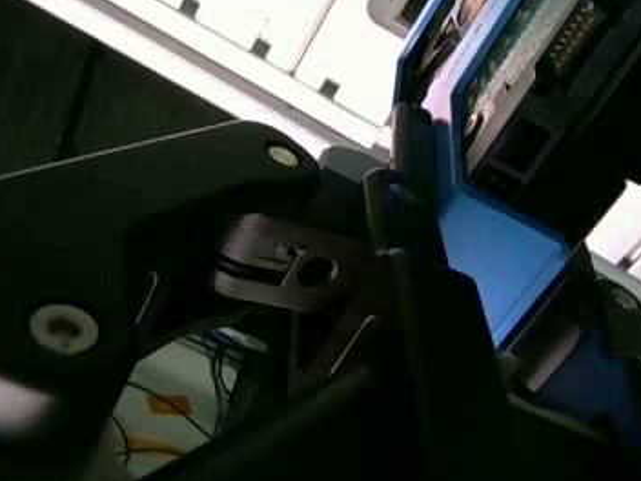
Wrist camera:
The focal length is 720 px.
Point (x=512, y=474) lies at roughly 0.070 meters from the camera.
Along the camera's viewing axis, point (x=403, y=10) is 0.333 meters out.
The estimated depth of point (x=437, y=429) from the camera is 0.072 meters.
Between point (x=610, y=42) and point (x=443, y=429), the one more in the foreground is point (x=443, y=429).
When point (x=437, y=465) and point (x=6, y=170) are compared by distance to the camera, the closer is point (x=437, y=465).
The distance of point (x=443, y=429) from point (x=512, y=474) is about 0.008 meters.
